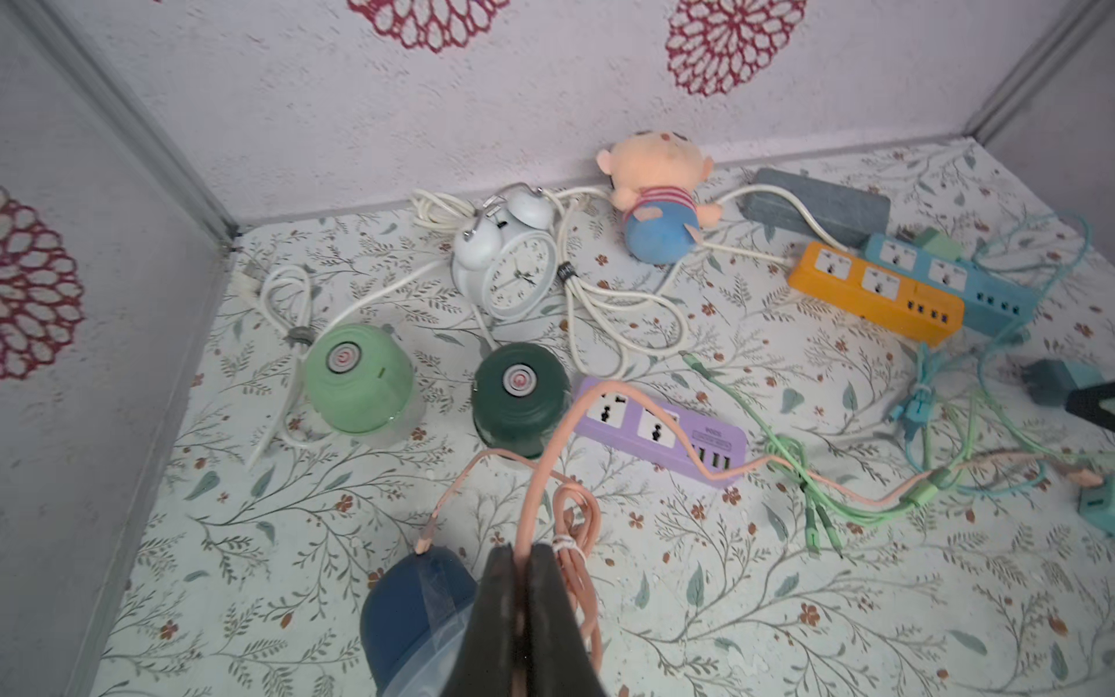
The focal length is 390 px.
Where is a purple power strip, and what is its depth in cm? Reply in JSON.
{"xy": [617, 422], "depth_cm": 36.7}
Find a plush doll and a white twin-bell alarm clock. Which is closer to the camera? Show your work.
Plush doll: at (656, 165), depth: about 45.5 cm
White twin-bell alarm clock: at (505, 250), depth: about 36.7 cm
Compare the depths: 36.7 < 45.5
Answer: white twin-bell alarm clock
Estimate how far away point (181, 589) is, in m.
0.348
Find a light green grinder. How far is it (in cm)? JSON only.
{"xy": [362, 388], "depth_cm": 31.1}
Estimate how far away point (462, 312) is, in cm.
47.6
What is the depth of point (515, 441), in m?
0.297
